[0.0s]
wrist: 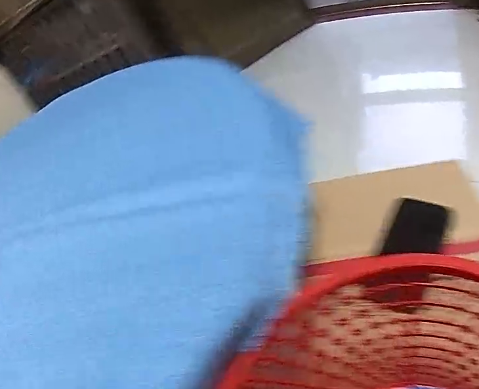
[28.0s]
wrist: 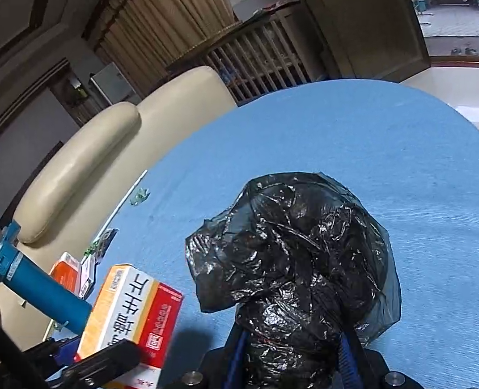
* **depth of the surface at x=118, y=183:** 0.79 m
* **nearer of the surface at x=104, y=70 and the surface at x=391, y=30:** the surface at x=391, y=30
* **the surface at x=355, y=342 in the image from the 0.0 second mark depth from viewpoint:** 0.28 m
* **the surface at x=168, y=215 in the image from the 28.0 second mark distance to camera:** 0.48 m
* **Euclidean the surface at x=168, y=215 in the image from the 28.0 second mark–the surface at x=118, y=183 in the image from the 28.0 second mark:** 0.40 m
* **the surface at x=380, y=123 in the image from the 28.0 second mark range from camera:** 0.34 m
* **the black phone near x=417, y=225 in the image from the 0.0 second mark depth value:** 0.42 m
